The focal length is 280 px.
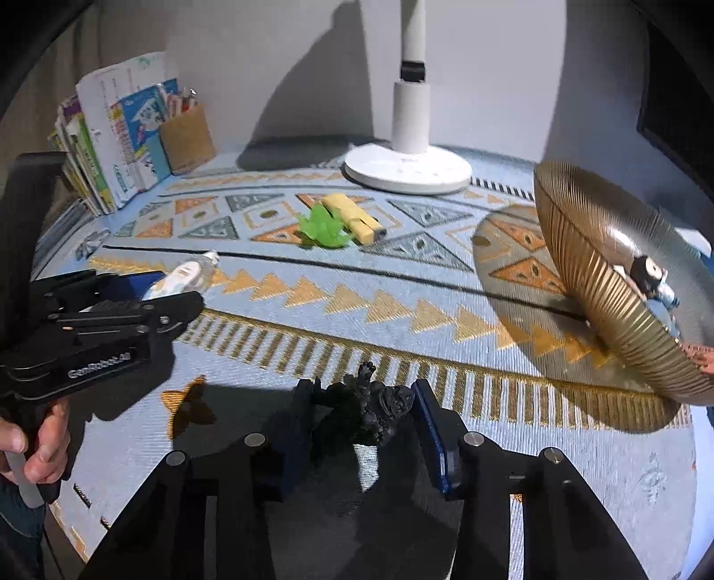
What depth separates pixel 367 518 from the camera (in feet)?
0.311

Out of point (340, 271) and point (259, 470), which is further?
point (340, 271)

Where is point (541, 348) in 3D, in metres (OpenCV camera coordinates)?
(0.114, 0.020, 0.145)

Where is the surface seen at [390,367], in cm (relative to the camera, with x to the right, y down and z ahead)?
(1.6, 2.7, 14.3)

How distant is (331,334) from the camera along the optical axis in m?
0.157

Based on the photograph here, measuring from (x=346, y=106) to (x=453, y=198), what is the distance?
24.7 cm

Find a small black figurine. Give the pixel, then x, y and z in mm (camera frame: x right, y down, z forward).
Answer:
[366, 413], at (3, 41, 111)

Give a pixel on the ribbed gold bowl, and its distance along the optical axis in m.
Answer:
(594, 286), 0.102 m

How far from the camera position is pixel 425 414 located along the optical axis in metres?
0.092

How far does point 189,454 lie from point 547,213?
244 millimetres

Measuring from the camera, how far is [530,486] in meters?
0.059

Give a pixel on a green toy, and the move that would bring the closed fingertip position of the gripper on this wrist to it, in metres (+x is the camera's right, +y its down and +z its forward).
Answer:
(324, 228), offset (-0.027, -0.100, 0.061)

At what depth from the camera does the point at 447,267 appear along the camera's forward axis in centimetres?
19.1

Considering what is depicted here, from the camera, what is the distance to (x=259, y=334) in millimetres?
158

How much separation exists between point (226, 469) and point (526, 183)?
16.92 inches

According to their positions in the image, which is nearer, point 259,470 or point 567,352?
point 259,470

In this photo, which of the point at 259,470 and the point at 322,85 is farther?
the point at 322,85

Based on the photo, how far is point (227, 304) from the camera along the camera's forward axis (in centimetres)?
17.4

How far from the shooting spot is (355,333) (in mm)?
157

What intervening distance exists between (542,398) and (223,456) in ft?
0.505
